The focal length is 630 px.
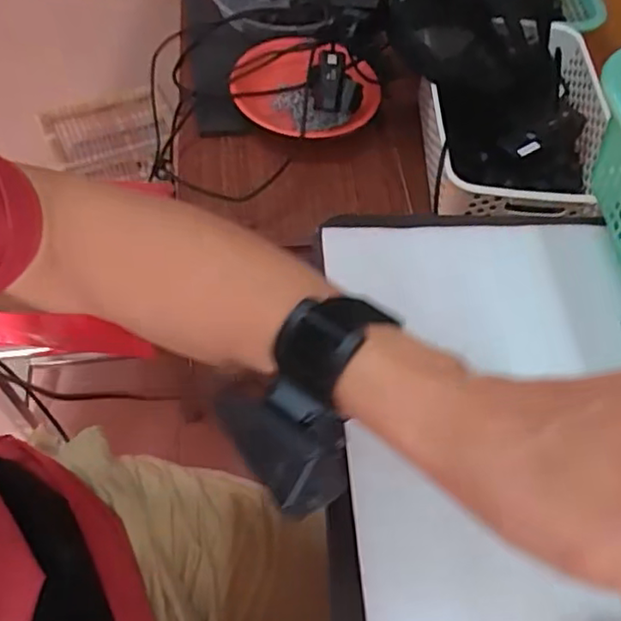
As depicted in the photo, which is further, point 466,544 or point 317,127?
point 317,127

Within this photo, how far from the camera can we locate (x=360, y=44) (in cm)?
81.6

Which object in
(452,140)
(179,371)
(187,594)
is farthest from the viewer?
(179,371)

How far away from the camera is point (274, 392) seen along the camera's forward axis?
0.940 ft

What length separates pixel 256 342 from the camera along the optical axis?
0.955 ft

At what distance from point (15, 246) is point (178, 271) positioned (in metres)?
0.07

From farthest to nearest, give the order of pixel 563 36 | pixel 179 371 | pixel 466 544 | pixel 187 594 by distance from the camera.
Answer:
pixel 179 371, pixel 563 36, pixel 187 594, pixel 466 544

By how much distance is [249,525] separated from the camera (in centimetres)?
51.2

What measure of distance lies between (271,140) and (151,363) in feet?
1.69

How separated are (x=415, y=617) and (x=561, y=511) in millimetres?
148

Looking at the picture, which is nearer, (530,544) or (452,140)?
(530,544)

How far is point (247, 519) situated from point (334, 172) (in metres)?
0.44

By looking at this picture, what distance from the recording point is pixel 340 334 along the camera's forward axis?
0.873 feet

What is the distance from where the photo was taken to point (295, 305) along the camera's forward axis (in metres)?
0.28

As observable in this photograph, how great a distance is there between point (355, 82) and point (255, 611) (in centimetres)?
61.8

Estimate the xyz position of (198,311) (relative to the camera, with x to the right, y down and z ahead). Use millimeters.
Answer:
(-54, 1, 305)

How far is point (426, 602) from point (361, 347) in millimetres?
161

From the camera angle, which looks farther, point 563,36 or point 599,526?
point 563,36

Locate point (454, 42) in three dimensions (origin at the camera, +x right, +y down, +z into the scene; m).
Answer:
(0.178, -0.333, 0.784)

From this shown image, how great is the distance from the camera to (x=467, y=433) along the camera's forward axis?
0.762 ft

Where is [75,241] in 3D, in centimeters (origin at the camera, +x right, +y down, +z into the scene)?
(-11.8, -3.5, 31.6)

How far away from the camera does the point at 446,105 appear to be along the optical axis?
724 millimetres

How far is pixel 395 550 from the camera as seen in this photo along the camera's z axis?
0.34 m
